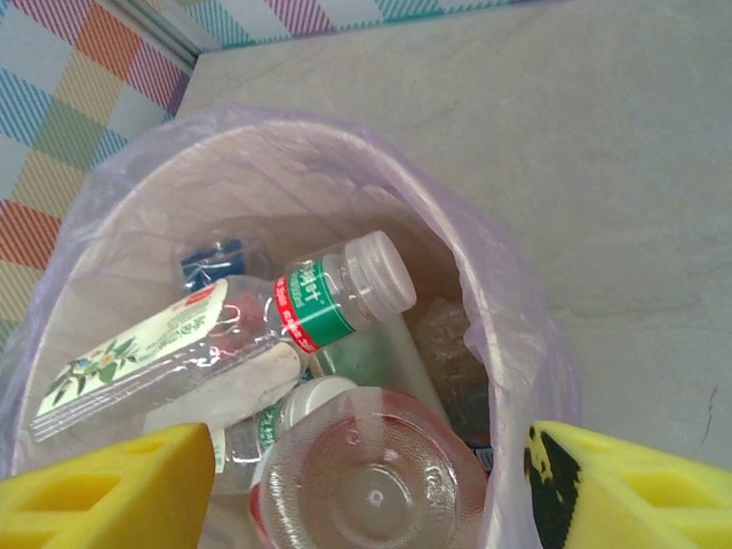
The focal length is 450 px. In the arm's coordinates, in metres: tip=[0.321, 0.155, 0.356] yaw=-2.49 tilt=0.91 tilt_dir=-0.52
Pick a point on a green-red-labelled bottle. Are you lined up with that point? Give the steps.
Green-red-labelled bottle: pixel (310, 307)
Where the gripper would land if lowered vertically: (452, 444)
Error right in the picture ≈ -0.064 m
Error up in the picture ≈ 0.058 m
Picture right, in the arm's axes = (cos(yaw), sin(yaw)) = (cos(-2.49), sin(-2.49)) = (-0.795, -0.606)
Picture up, in the arm's axes = (-sin(yaw), cos(yaw)) = (0.606, -0.795)
Move = error right * picture right + error up * picture up = -0.064 * (-0.795, -0.606) + 0.058 * (0.606, -0.795) = (0.086, -0.007) m
Goal = tip + move = (0.321, 0.155) + (0.086, -0.007) = (0.407, 0.148) m
Distance to move = sqrt(0.086^2 + (-0.007)^2) = 0.086 m
Lined up (within 0.02 m)? 0.086 >= 0.02, so no
